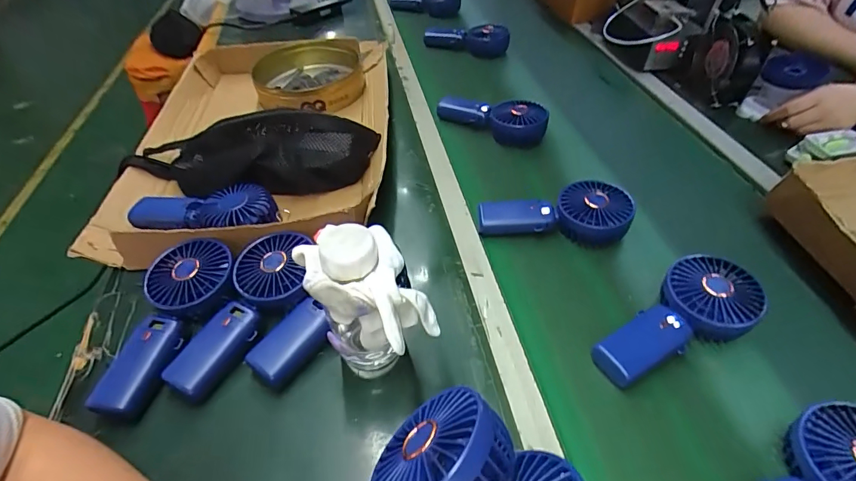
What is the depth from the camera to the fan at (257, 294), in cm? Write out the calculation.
Edges: (309, 238), (168, 385)
Real span across the line of sight ≈ 20.1 cm
Span in pixels = √((309 - 168)² + (385 - 238)²) = 204 px
Focal length ≈ 430 px
Distance from the camera = focal length × real span / span in pixels = 430 × 20.1 / 204 = 42.4 cm
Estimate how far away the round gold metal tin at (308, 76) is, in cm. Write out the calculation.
Edges: (251, 76), (364, 76)
Real span across the line of sight ≈ 20.1 cm
Span in pixels = 364 - 251 = 113 px
Distance from the camera = focal length × real span / span in pixels = 430 × 20.1 / 113 = 76.5 cm
